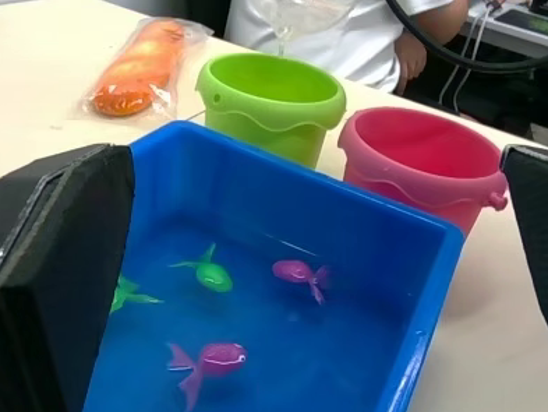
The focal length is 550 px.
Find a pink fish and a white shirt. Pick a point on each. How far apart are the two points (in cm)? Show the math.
Pink fish: pixel (289, 270), depth ~ 33.8 cm
White shirt: pixel (354, 50), depth ~ 96.8 cm
Gap across the image ~ 31.5 cm
Depth gap = 96.8 - 33.8 = 63.0 cm
Total distance = sqrt(gap across the image**2 + depth gap**2) = sqrt(31.5**2 + 63.0**2) = 70.4 cm
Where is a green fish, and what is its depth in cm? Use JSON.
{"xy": [212, 274], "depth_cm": 32.9}
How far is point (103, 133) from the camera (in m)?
0.491
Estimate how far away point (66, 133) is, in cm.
48.1
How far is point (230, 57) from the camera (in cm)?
44.3
